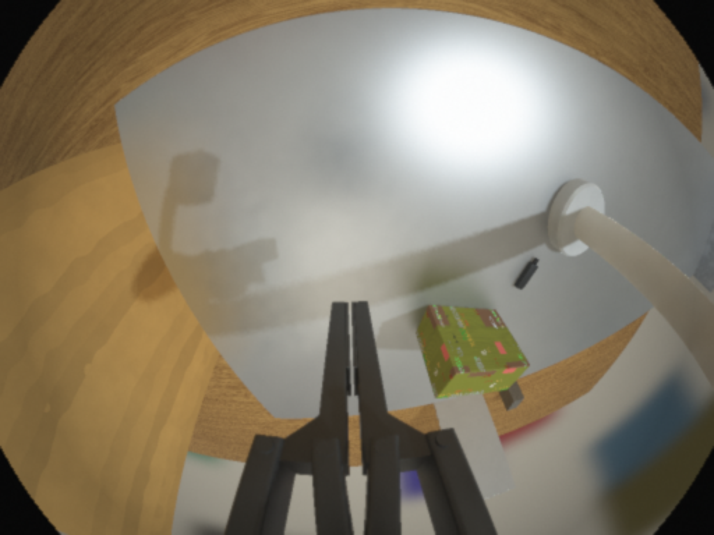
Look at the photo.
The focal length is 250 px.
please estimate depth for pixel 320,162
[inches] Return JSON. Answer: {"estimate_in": 6.8}
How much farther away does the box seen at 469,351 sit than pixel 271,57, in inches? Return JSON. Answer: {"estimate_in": 3.0}
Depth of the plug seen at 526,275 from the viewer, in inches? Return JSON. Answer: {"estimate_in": 9.3}
